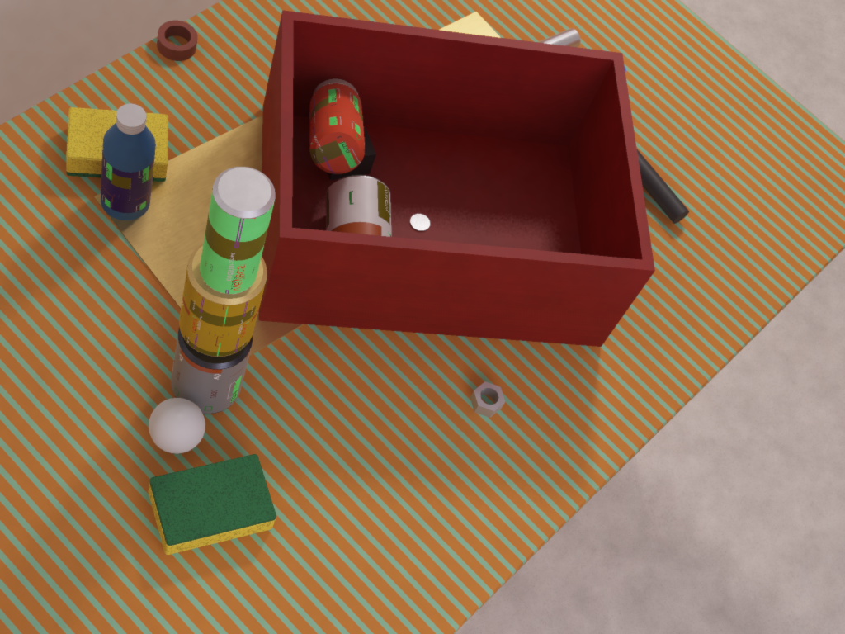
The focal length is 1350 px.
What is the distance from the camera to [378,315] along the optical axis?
58.77 inches

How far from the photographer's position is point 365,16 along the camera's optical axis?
1.75 m

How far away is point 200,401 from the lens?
139.3cm

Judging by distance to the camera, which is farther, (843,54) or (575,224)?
(843,54)

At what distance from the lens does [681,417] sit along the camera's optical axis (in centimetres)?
239.5

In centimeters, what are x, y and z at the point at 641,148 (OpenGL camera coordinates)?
(28.3, 21.8, -174.9)

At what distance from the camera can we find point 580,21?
183.8 cm

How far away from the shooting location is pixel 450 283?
4.723 feet

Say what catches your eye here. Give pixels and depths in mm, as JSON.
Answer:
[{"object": "can", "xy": [236, 229], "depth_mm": 1149}, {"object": "bottle", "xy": [127, 165], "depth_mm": 1427}]

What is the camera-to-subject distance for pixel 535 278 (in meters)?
1.44

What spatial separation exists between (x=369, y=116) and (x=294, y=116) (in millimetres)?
91

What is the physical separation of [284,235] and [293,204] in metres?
0.23

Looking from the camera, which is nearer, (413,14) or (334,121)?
(334,121)

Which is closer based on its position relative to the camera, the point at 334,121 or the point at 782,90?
the point at 334,121

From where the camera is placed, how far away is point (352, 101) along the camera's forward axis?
153.7cm

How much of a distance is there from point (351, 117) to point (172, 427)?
401 millimetres

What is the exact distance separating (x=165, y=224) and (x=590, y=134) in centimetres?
51.8

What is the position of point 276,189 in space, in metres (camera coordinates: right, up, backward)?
(-0.153, 0.134, -1.416)
